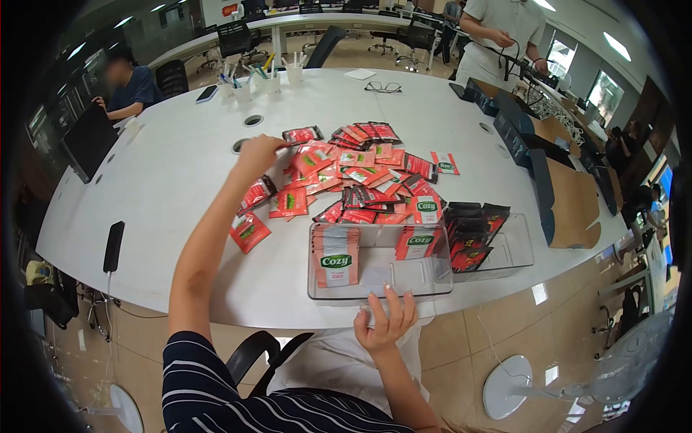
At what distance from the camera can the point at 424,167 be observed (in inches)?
19.30

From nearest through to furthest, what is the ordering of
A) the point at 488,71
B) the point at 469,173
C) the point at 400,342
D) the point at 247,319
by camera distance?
the point at 247,319 < the point at 400,342 < the point at 469,173 < the point at 488,71

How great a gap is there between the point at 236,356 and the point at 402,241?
0.424 m

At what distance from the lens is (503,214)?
0.333 metres

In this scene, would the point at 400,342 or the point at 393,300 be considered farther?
the point at 400,342

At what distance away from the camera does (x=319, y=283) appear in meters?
0.330

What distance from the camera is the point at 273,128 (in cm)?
55.2

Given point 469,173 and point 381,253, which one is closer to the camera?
point 381,253

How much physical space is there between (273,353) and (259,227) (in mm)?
392

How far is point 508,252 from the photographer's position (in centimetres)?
38.9

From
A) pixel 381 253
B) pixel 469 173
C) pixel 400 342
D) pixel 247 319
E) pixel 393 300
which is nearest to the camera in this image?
pixel 393 300

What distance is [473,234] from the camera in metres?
0.311

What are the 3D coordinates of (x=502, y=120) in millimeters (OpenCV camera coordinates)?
(563, -353, 621)

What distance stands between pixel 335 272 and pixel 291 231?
0.120m

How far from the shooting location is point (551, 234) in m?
0.381

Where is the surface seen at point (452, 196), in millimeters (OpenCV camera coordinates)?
(228, -42, 455)

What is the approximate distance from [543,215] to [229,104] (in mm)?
1067

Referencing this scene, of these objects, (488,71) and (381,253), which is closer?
(381,253)

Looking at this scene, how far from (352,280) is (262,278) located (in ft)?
0.492

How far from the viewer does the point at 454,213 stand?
32.4cm

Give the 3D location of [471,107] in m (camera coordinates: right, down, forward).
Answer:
(0.498, -0.442, 0.727)

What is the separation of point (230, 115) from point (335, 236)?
598 mm

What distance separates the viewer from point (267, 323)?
308mm
